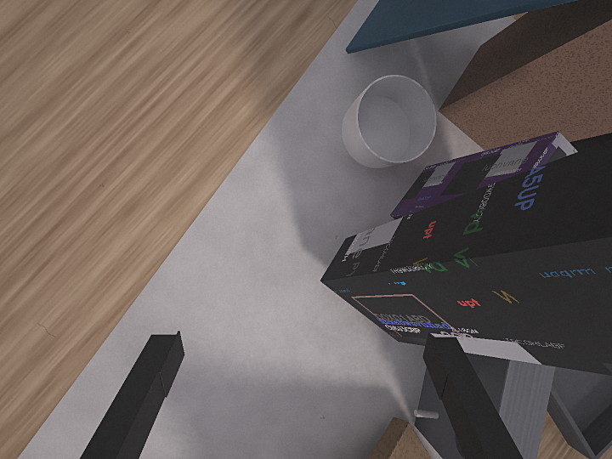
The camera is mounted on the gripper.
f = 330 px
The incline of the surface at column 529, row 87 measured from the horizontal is 90 degrees.
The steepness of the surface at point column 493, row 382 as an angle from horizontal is 90 degrees.
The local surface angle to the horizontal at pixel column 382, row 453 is 90 degrees.
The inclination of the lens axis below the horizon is 78 degrees.
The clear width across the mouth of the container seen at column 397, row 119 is 5.3 cm.
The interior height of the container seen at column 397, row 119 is 3.1 cm.
